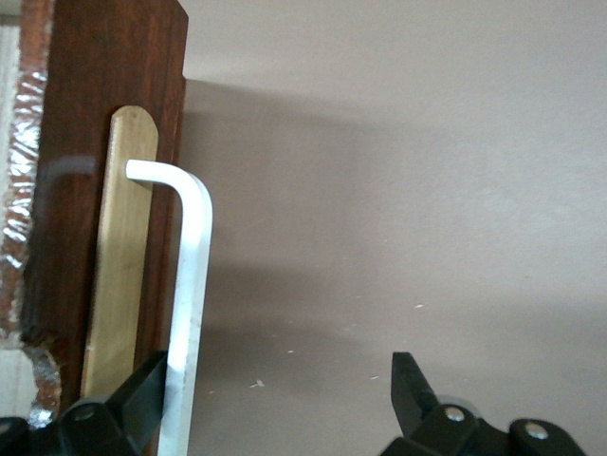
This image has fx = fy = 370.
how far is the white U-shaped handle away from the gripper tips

Estimated at 2.8 inches.

